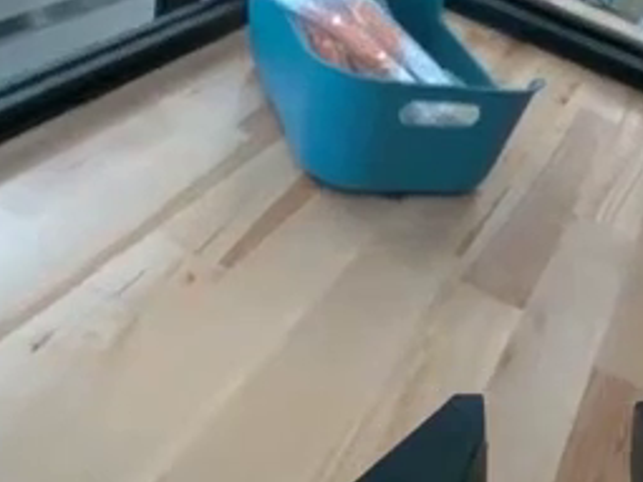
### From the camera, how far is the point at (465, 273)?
0.445 meters or so.

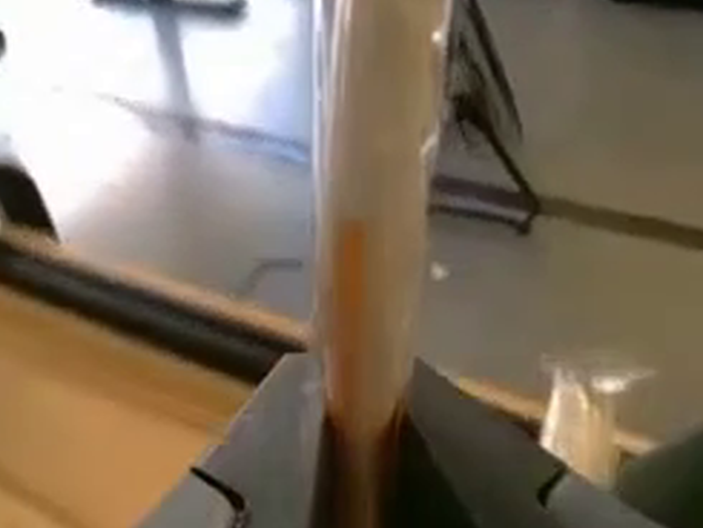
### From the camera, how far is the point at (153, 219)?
2.151 meters or so.

